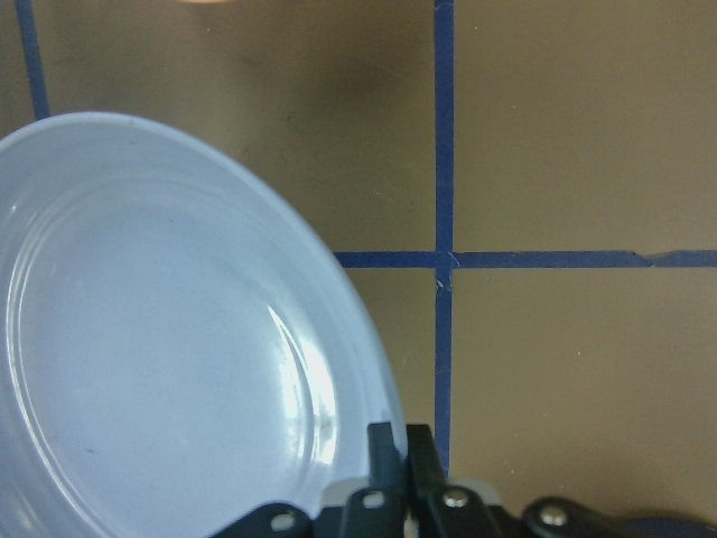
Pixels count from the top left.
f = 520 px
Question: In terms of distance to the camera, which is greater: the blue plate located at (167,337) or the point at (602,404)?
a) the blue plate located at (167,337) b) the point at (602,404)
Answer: b

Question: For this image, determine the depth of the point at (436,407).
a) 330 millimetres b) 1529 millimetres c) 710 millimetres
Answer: a

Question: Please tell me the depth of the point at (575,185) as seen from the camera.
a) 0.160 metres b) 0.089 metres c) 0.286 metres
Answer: c

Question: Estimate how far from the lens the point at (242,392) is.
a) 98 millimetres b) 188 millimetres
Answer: b

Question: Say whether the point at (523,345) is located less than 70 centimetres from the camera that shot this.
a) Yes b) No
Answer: a

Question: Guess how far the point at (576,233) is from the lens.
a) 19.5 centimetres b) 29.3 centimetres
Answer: b

